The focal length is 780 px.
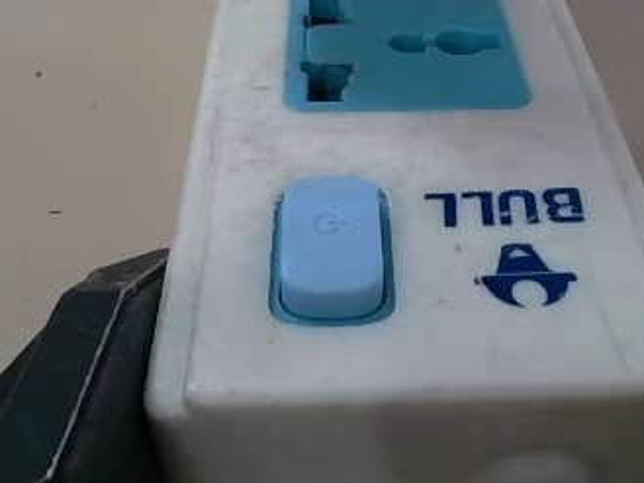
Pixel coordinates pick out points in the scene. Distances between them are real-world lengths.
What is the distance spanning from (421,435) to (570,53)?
0.06 m

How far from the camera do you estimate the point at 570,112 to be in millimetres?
94

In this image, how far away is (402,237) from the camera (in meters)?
0.08

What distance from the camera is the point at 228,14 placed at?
0.374 feet

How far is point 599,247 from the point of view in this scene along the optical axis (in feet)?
0.26

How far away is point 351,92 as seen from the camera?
3.84 inches

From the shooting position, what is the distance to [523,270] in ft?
0.25

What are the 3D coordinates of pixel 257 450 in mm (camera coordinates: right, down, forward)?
(-6, 19, 73)

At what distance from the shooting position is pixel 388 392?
70 mm

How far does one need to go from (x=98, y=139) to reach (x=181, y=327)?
0.276ft

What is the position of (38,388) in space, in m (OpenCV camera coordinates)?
(-0.024, 0.012, 0.066)

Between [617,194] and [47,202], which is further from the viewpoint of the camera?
[47,202]

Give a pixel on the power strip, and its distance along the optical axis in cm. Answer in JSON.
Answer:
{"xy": [410, 243], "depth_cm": 8.1}

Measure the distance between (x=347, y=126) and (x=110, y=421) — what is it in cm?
4.5

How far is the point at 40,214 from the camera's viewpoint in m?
0.14

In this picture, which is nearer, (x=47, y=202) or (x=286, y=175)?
(x=286, y=175)
